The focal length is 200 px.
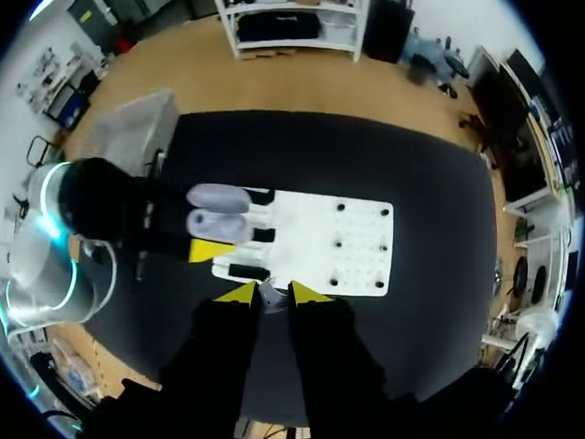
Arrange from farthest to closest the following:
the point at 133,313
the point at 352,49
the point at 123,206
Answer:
the point at 352,49 > the point at 133,313 > the point at 123,206

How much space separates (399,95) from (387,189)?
1549mm

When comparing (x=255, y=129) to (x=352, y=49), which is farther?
(x=352, y=49)

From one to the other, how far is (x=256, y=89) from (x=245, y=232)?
5.144 feet

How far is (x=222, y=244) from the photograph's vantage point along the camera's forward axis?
151 millimetres

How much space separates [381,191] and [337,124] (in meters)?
0.158

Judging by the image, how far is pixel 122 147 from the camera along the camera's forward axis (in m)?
0.381

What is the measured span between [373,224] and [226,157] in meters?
0.293

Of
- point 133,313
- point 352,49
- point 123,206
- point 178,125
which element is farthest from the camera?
point 352,49

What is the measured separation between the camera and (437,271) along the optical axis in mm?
299

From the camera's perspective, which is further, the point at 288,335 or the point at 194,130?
the point at 194,130

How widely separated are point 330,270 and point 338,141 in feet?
0.767

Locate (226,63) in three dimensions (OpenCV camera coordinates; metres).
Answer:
(-0.619, -1.503, 1.385)

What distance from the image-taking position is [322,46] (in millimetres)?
1240

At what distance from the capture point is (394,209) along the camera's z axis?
0.324 metres

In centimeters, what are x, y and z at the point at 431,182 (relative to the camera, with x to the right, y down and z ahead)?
(29.0, -7.2, 33.1)

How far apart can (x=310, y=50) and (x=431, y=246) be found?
78.73 inches

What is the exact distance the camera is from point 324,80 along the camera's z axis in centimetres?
129.6

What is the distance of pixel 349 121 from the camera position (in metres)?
0.360

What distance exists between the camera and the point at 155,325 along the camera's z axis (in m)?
0.287

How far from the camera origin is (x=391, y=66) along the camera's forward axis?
4.374 ft

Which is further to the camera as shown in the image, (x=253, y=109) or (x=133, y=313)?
(x=253, y=109)

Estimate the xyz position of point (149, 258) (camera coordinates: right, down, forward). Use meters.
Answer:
(-0.282, 0.082, 0.314)
